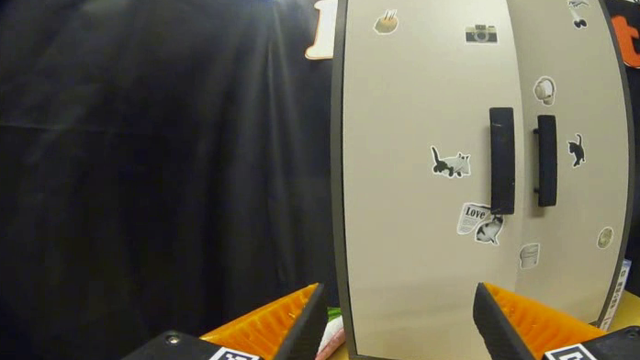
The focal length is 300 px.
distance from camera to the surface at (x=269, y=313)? Approx. 0.115 meters.
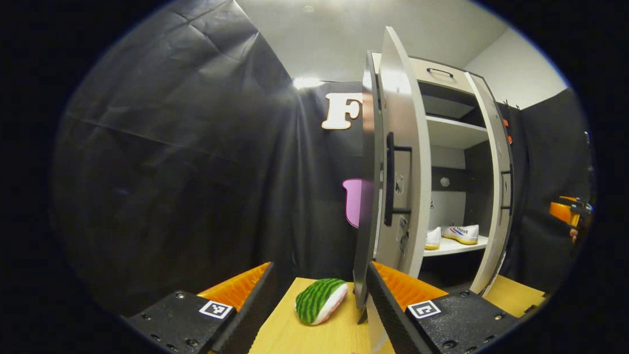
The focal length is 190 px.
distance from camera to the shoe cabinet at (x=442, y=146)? Approx. 0.664 meters.
